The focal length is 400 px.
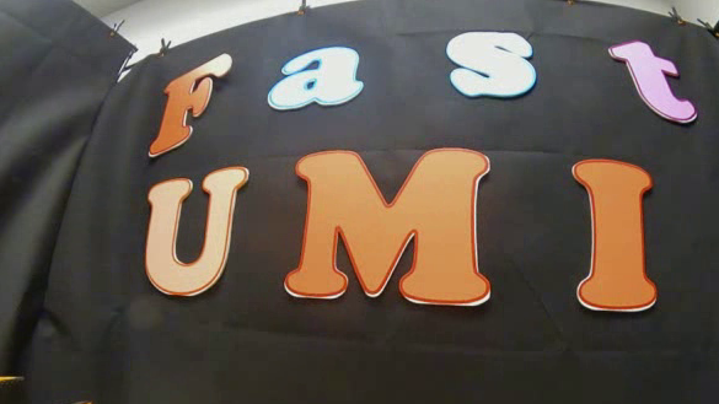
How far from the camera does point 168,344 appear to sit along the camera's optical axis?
73.4 cm

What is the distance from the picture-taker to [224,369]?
0.678m

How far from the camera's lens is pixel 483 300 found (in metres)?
0.599

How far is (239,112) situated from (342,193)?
40.0cm

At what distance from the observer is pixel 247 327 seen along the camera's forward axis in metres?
0.698

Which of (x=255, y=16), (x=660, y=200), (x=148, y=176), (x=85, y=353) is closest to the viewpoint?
(x=660, y=200)

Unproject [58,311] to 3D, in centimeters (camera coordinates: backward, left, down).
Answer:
(-75.7, 79.1, 26.0)

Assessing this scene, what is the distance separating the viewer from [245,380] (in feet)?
2.161

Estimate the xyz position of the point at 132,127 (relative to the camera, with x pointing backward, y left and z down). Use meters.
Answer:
(-1.034, 0.676, -0.306)

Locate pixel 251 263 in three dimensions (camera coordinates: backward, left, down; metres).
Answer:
(-0.741, 0.213, 0.132)

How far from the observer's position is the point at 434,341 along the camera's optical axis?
59.9 cm

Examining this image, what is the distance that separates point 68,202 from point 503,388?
1176mm

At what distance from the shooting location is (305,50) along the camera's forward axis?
95.8 centimetres

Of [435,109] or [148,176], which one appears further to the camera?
[148,176]

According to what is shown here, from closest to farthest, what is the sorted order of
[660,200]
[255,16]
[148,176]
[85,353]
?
[660,200], [85,353], [148,176], [255,16]

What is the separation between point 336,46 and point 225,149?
0.406 metres

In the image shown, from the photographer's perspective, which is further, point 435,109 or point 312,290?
point 435,109

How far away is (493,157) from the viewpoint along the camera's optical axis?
0.693 m

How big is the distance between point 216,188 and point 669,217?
926mm

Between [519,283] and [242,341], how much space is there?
530 millimetres

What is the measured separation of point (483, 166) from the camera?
689 millimetres

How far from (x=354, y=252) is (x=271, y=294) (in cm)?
18.6
